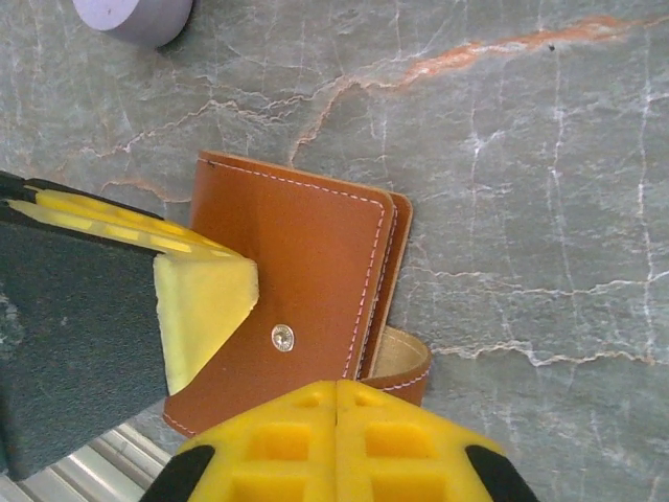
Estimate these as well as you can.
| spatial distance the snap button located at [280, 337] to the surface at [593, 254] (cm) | 9 |
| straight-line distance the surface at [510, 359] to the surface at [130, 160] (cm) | 17 |
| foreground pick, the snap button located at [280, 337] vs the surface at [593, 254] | surface at [593, 254] |
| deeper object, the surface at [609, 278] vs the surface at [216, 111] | surface at [216, 111] |
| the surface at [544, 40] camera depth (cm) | 11 |
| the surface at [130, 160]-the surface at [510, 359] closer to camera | surface at [510, 359] |
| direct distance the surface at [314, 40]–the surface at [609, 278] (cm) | 11 |
